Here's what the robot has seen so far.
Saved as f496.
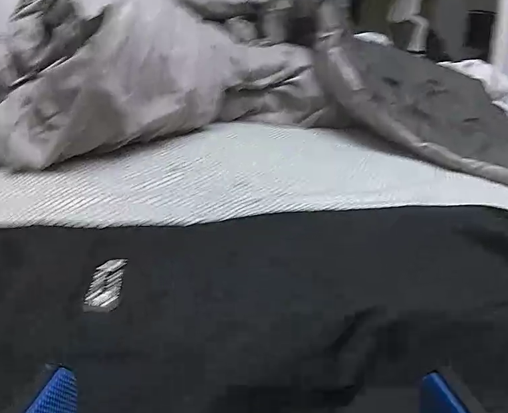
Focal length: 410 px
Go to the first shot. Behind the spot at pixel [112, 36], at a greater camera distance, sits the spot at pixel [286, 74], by 370 millimeters.
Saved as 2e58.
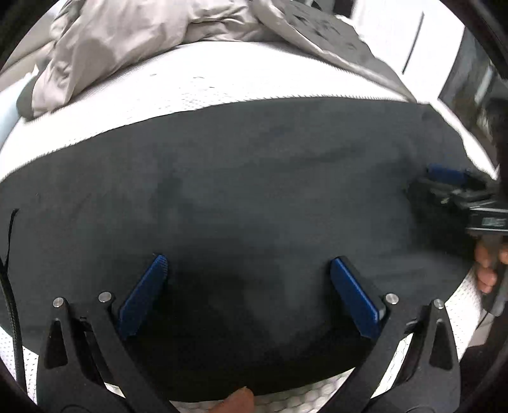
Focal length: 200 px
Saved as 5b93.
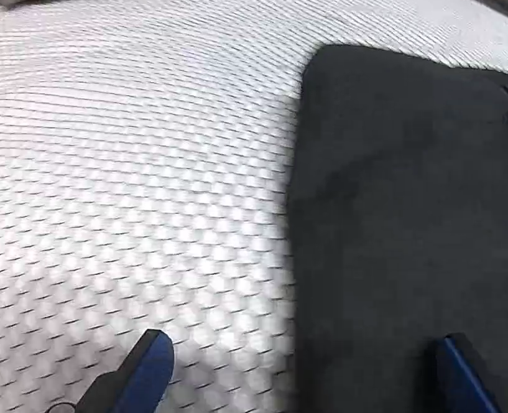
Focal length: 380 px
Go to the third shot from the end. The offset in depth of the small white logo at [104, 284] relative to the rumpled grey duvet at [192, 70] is -392 millimeters.
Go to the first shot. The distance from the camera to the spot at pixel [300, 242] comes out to 433 millimeters.
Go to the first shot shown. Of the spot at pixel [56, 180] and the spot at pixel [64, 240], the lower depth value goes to the spot at pixel [64, 240].
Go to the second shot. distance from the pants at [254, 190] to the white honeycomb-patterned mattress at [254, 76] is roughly 283 millimeters
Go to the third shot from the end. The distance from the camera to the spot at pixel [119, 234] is 436 millimeters.
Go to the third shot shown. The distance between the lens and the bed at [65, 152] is 198 millimeters.
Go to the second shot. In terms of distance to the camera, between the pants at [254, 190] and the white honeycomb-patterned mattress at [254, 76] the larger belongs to the white honeycomb-patterned mattress.
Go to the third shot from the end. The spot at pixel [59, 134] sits 583 millimeters from the camera.
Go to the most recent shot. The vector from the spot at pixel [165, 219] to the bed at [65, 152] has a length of 79 millimeters.
